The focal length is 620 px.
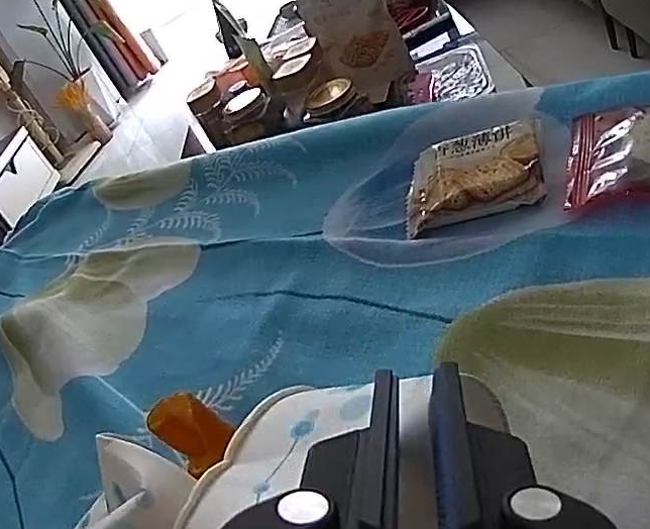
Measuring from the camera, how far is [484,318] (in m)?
0.210

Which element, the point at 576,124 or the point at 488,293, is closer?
the point at 488,293

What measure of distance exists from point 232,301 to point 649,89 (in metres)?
0.217

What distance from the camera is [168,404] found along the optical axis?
21.3cm

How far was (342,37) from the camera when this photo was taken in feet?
3.509

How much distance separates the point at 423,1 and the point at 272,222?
124.2 centimetres

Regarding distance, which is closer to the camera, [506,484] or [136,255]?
[506,484]

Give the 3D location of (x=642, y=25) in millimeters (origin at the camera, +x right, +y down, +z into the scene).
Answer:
(768, -588, 1298)

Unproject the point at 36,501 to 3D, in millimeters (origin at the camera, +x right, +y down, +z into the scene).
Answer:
(-138, 110, 254)

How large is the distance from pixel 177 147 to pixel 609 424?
2.718m

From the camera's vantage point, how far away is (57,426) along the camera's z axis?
0.286m

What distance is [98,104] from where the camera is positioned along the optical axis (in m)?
3.345

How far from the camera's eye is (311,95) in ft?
3.259

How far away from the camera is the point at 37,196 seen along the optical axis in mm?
2774

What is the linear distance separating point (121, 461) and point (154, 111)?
10.944ft

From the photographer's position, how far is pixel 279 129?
1.124 meters

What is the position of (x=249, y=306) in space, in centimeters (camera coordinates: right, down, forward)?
(-3.4, 1.9, 27.9)

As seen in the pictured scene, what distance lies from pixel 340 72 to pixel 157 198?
762 millimetres

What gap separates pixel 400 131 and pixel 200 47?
3.794 meters

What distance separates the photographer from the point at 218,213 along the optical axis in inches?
14.12

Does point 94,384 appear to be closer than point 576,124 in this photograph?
No

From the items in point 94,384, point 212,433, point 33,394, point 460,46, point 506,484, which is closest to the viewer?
point 506,484

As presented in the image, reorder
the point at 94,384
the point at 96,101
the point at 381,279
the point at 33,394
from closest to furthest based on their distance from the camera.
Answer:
the point at 381,279 → the point at 94,384 → the point at 33,394 → the point at 96,101
